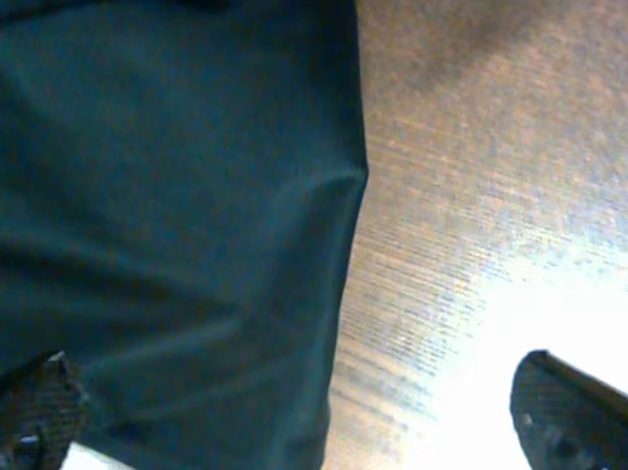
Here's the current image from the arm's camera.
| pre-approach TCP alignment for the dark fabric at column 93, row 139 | Left by 3.0 in and up by 0.6 in. |
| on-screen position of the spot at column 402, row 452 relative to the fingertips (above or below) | Below. |
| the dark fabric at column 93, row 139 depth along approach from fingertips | 4.2 in. |
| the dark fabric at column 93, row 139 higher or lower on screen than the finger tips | Higher. |
